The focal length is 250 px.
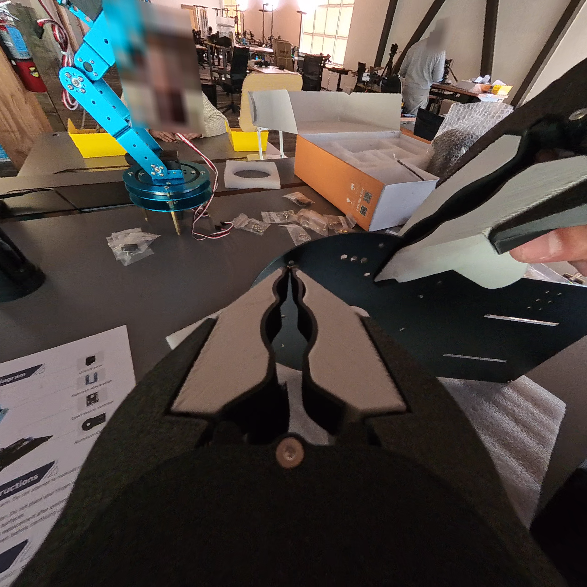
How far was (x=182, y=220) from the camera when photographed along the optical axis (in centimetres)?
42.3

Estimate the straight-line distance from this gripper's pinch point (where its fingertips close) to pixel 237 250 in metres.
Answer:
0.249

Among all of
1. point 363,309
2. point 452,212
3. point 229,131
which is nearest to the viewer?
point 452,212

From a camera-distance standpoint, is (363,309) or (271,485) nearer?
(271,485)

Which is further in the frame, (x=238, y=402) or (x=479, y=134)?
(x=479, y=134)

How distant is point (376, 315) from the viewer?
0.188 m

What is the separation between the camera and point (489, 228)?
0.112 meters

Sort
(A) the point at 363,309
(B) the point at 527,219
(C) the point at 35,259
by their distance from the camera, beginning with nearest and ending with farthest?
(B) the point at 527,219
(A) the point at 363,309
(C) the point at 35,259

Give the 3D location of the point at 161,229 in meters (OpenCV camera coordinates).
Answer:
(-0.214, -0.104, 0.400)

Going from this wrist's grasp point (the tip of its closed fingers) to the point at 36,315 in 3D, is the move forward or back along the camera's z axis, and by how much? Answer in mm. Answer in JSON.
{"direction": "forward", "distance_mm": 115}

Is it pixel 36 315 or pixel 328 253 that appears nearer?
pixel 328 253

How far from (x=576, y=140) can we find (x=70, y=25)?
14.424ft

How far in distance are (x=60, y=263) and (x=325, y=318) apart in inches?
15.63

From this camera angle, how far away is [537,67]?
4219mm

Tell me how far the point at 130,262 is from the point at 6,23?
2.442m

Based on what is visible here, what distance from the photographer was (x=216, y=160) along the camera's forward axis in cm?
133.1

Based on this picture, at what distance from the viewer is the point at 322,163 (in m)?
0.503

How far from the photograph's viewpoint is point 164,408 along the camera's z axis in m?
0.064

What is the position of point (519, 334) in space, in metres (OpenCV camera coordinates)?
(0.185, 0.033, 0.202)

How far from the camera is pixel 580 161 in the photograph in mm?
98

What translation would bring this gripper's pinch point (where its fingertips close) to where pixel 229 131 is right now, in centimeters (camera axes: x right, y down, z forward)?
(-37.3, -93.3, 128.3)

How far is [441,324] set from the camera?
196 mm

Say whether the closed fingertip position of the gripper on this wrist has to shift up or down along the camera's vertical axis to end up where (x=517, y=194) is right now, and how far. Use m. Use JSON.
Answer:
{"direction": "up", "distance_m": 0.030}

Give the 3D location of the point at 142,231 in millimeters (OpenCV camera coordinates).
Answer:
(-240, -99, 391)

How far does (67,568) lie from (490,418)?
11.99 inches

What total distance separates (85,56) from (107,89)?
0.060 meters
